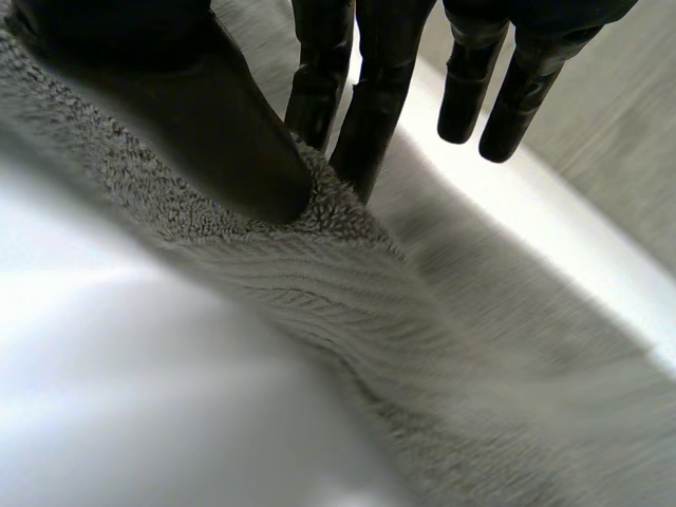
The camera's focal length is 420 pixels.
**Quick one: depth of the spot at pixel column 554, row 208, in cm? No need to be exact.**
I'd estimate 50 centimeters.

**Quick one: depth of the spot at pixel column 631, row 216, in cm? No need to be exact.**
I'd estimate 55 centimeters.

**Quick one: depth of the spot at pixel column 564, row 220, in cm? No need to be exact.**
I'd estimate 50 centimeters.

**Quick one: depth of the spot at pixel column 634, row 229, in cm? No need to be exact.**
I'd estimate 55 centimeters.

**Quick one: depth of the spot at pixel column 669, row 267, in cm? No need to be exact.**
I'd estimate 52 centimeters.

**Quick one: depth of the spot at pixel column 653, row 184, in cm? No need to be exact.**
I'd estimate 53 centimeters.

